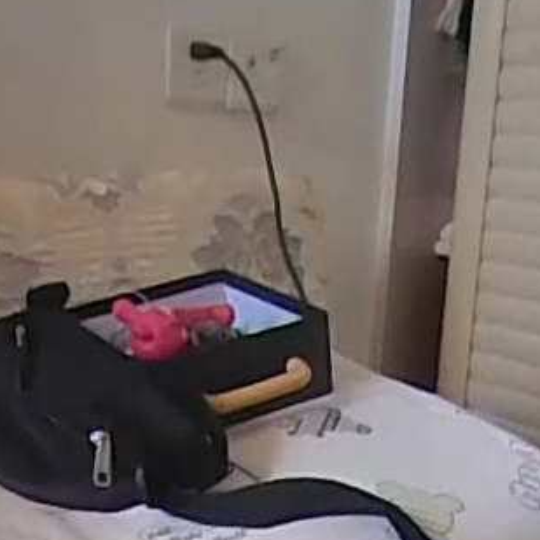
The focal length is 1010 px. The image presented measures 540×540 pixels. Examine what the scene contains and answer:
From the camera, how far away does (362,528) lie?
0.659 meters

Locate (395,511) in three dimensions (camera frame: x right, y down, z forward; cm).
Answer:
(8.5, 16.2, 67.2)

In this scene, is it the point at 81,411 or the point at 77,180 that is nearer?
the point at 81,411

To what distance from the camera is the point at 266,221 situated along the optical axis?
1.104m

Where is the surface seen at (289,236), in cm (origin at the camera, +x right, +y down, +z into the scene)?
(2.0, -3.4, 110.8)

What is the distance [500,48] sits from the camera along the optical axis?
4.095 feet

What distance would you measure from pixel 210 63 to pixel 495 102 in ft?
1.134

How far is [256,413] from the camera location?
80.4 centimetres

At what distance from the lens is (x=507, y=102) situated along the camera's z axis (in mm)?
1260

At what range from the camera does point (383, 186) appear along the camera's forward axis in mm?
1342

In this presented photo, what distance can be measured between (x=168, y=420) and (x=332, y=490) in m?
0.139

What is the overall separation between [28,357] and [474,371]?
0.692 metres

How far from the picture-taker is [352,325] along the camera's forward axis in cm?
132.7

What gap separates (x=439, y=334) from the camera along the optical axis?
4.647 ft

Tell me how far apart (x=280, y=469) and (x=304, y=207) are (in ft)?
1.554

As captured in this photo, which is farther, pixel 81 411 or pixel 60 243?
pixel 60 243

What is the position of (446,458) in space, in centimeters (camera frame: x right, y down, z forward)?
(13.2, 14.1, 74.8)

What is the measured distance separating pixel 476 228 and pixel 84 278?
22.00 inches

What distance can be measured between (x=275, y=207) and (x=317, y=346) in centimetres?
29.0

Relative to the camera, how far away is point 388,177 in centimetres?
133.2
